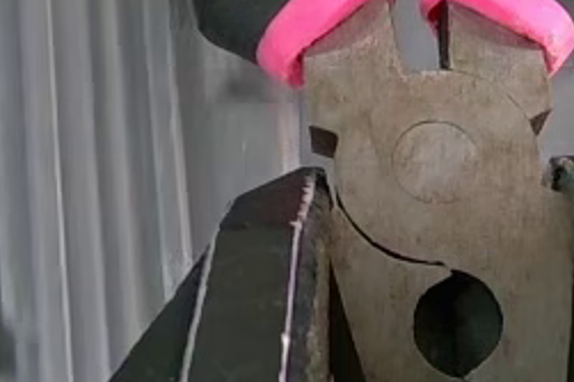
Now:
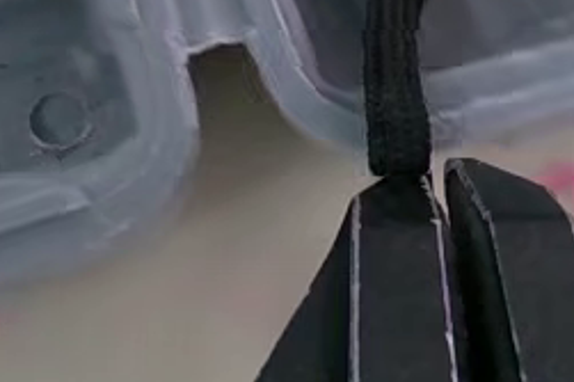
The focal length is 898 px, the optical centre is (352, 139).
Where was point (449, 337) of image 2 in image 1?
on the gripper
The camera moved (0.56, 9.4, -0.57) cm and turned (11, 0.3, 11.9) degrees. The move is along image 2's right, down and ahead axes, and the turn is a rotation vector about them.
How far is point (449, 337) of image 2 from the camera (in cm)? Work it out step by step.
Match in image 1: it moves with the camera, so can't triangulate
Depth ≈ 6.6 cm
